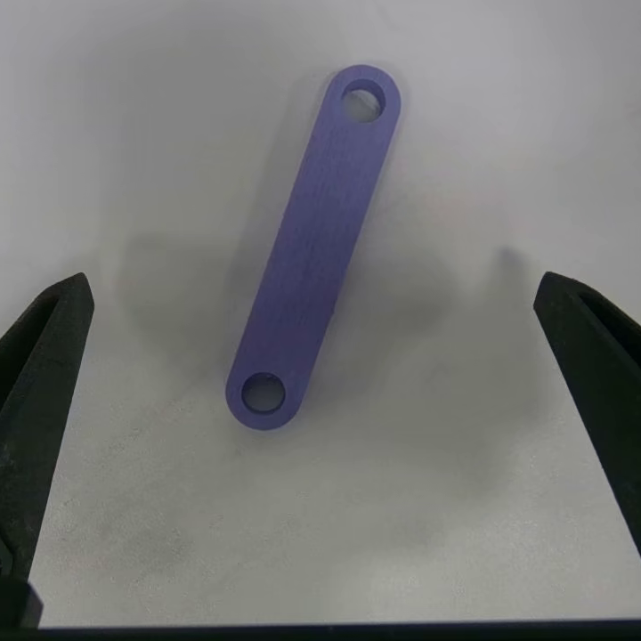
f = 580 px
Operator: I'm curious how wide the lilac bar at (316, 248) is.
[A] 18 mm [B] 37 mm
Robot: [A] 18 mm
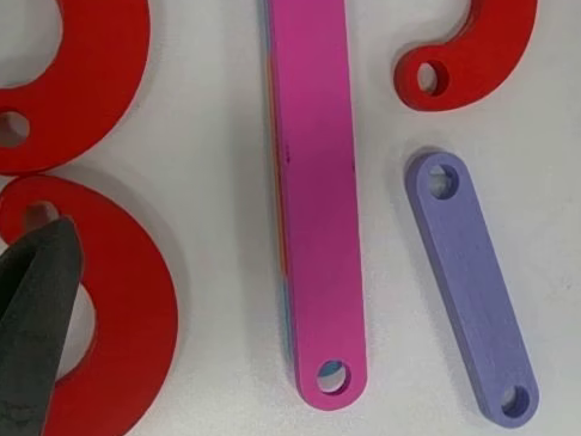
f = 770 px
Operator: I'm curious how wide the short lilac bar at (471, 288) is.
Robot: 19 mm
